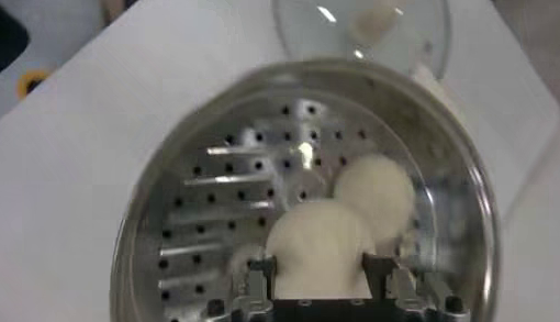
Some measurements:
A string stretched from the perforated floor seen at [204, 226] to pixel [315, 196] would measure 9.7 centimeters.
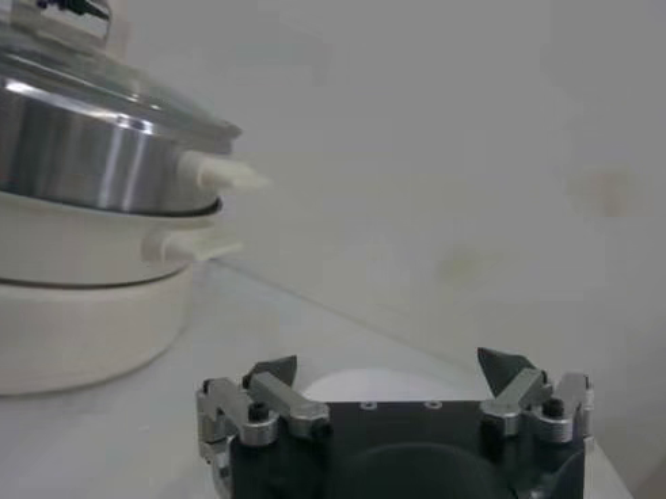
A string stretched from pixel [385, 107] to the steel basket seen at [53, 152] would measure 44.8 centimeters.
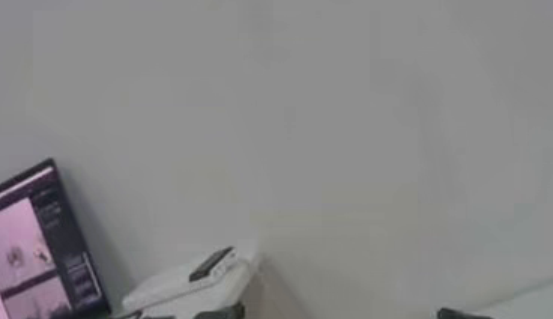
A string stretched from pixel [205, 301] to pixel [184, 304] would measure 4.1 centimeters.
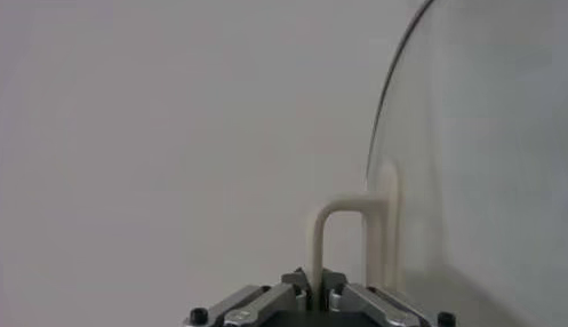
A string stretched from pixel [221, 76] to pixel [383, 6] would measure 26.6 centimeters.
